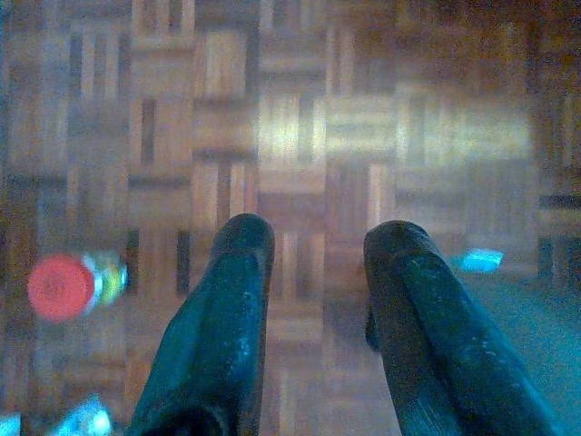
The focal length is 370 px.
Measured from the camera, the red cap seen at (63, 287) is 55.3 centimeters away.
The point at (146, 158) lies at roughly 68.3 centimeters from the camera.
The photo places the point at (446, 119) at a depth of 65.5 centimeters.
